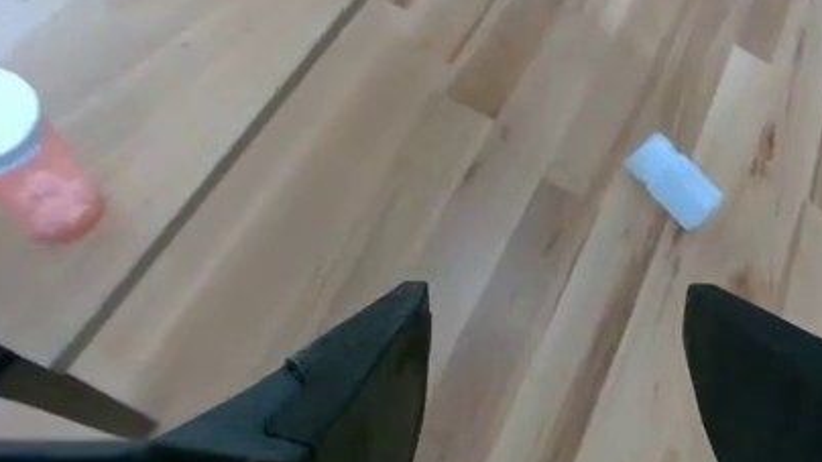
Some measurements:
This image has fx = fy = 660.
<question>How long is the white bottle at <674, 180> from one end to the other?</question>
<answer>2.5 in</answer>
<question>How much jaw opening does the white bottle at <674, 180> require?</question>
<answer>1.3 in</answer>
<question>Find the depth of the pink bottle at <7, 153>.</question>
<answer>6.1 in</answer>
